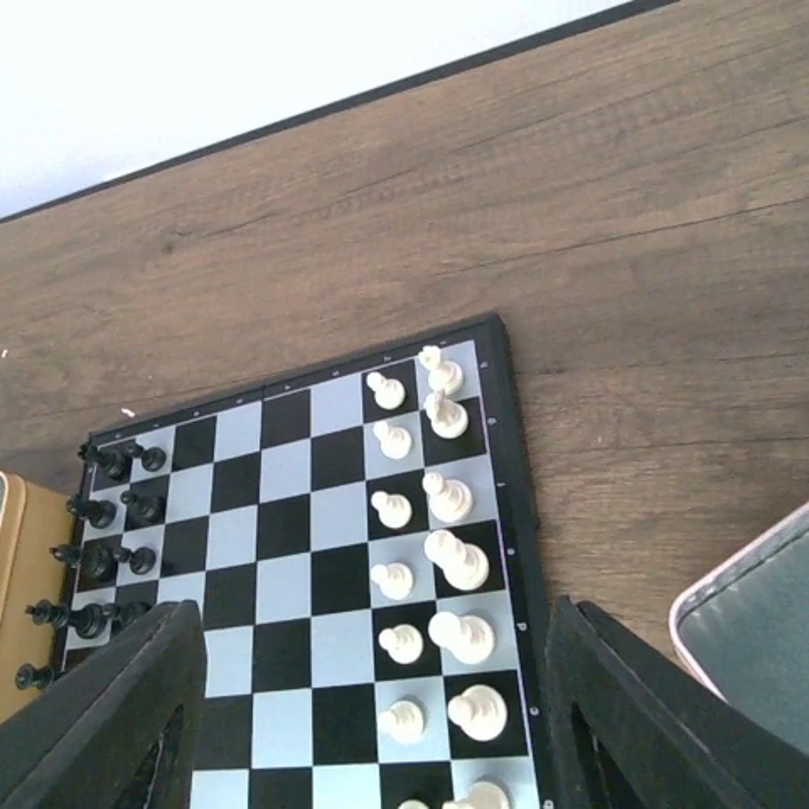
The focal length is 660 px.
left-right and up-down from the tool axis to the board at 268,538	left by 2.1 inches, then down by 5.4 inches
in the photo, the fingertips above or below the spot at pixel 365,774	above
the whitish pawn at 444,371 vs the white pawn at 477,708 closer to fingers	the white pawn
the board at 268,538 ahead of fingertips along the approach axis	8.2 inches
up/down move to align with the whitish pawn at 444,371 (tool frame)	down by 2.0 inches
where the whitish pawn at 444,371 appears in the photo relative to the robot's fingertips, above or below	above
